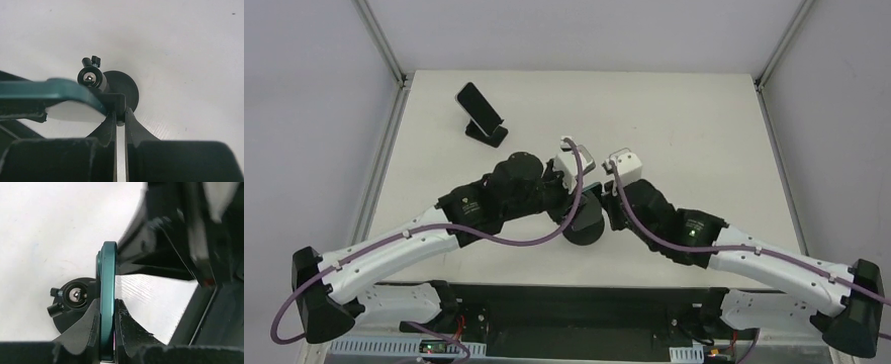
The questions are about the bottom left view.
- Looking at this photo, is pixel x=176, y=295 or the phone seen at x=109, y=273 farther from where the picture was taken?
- pixel x=176, y=295
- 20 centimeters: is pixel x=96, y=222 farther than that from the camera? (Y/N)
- Y
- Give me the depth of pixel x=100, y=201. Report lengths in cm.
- 42.8 centimeters
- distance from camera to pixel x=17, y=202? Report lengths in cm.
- 41.9 centimeters
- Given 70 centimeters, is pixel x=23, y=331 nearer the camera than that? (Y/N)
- Y
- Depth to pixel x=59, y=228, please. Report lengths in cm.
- 41.0 centimeters
